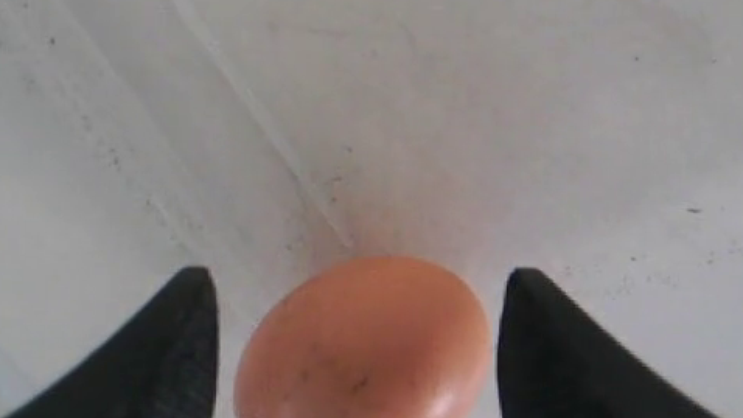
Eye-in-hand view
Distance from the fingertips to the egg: 2.4 cm.
